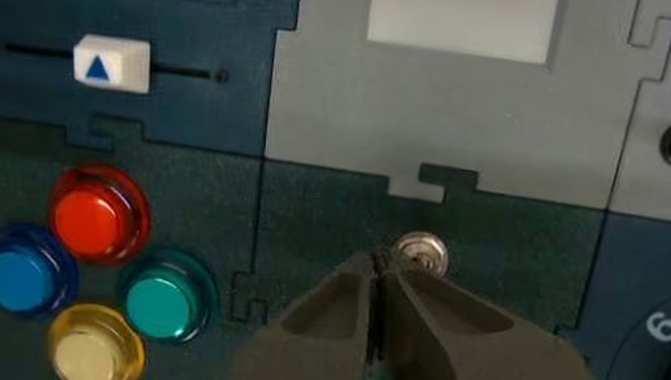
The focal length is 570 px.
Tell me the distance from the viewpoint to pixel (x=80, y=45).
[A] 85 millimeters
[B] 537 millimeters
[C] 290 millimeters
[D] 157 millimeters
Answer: [D]
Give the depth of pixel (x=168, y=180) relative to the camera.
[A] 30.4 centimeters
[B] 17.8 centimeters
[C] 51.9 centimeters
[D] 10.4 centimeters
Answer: [B]
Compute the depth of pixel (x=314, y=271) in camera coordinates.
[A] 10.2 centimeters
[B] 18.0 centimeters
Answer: [B]
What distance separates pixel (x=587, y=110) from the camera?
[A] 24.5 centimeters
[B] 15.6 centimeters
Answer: [B]
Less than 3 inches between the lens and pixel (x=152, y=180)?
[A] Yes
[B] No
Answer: [B]
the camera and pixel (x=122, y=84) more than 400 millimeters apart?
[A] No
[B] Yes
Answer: [A]
